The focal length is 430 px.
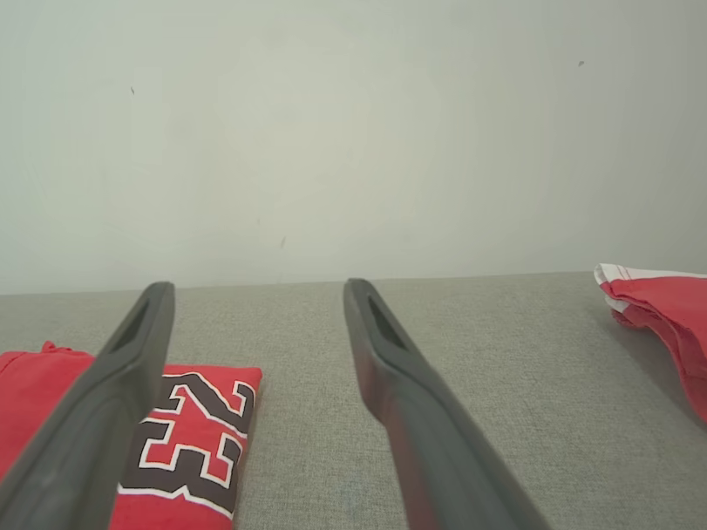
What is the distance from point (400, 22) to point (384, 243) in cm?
27.8

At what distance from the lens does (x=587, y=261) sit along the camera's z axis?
0.639 meters

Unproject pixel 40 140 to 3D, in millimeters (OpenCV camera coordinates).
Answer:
(-485, -197, 598)

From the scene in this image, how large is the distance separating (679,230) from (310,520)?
24.25 inches

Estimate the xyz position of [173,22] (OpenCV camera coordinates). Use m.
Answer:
(-0.235, -0.321, 0.539)

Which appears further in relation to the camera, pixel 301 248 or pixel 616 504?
pixel 301 248

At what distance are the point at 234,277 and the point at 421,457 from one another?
63.2 centimetres

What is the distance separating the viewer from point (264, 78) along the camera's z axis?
22.14 inches

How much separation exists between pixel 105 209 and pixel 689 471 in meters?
0.718

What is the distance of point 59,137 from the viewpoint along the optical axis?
23.42 inches

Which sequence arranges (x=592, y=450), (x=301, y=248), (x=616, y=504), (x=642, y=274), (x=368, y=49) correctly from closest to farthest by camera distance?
(x=616, y=504)
(x=592, y=450)
(x=642, y=274)
(x=368, y=49)
(x=301, y=248)

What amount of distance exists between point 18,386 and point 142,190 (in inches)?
16.83

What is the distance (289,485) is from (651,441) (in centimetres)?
21.0

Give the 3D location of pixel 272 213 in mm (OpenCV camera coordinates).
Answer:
(-120, -78, 627)

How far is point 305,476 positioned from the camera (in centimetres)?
24.3

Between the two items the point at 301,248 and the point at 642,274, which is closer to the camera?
the point at 642,274

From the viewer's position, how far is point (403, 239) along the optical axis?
63.5 cm

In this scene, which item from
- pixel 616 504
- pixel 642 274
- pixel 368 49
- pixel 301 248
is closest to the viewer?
pixel 616 504

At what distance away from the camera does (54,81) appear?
0.567m

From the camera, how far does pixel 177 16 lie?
537mm

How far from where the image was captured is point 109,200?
0.628m

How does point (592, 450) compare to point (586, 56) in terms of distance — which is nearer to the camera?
point (592, 450)

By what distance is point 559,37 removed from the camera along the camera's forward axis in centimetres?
54.5
